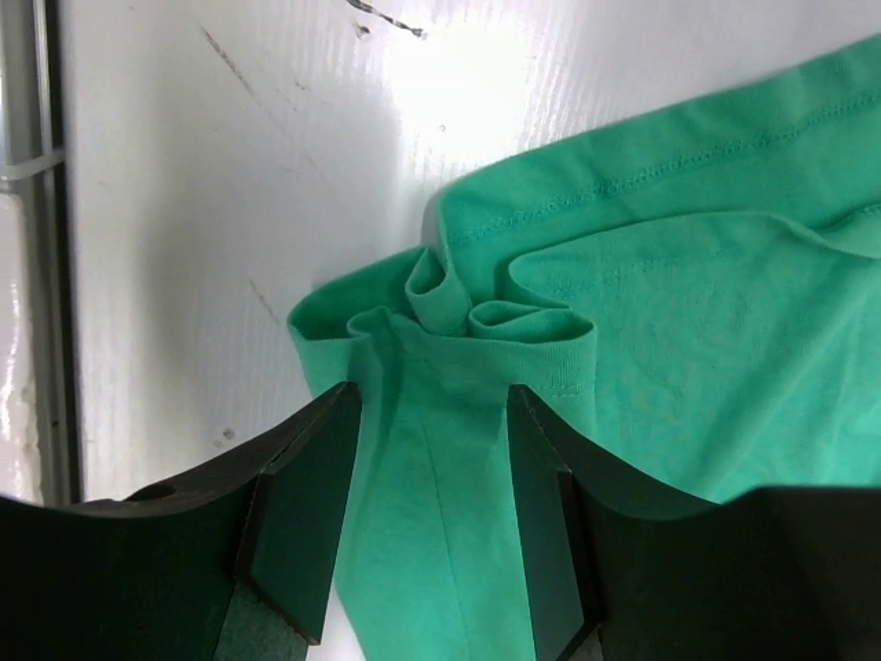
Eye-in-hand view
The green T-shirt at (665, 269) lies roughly 9.1 cm from the fingertips.
